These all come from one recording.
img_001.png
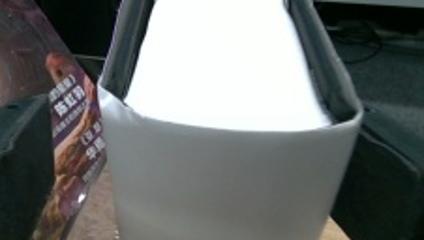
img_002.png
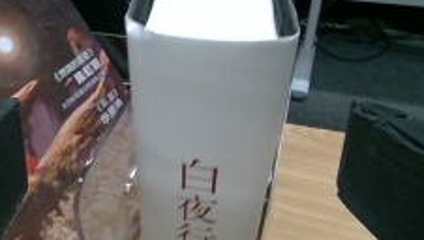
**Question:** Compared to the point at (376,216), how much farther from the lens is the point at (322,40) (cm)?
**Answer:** ~182 cm

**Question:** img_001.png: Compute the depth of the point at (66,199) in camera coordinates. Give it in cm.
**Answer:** ~22 cm

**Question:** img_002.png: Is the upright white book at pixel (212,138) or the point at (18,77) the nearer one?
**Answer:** the upright white book at pixel (212,138)

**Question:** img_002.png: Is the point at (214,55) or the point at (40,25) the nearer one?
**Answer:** the point at (214,55)

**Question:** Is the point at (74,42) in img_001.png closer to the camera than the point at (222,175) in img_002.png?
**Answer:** no

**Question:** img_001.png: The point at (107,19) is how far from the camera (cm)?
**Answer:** ~140 cm

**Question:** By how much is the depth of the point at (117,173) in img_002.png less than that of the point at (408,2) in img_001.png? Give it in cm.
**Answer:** 140 cm

